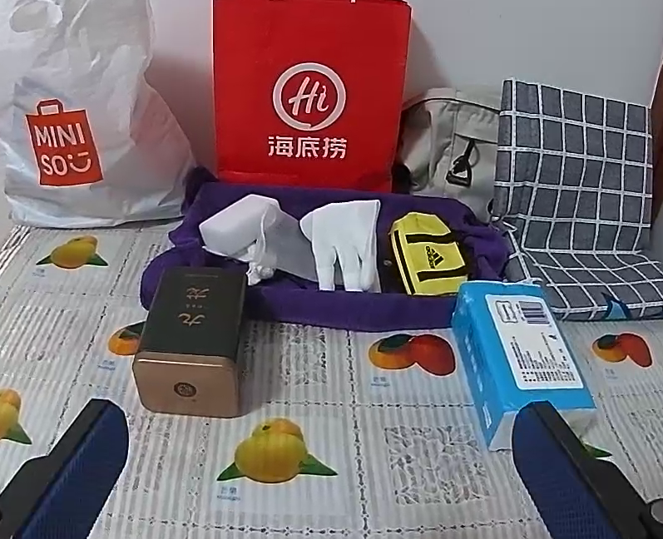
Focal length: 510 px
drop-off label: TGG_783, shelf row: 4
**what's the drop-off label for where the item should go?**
the drop-off label is TGG_783.

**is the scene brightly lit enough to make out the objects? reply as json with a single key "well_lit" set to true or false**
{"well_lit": true}

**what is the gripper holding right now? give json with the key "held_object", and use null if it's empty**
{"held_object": null}

**What's the distance to the purple fabric tray at (329, 308) from the camera position? I need it in millimeters.**
484

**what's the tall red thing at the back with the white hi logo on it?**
a red shopping bag

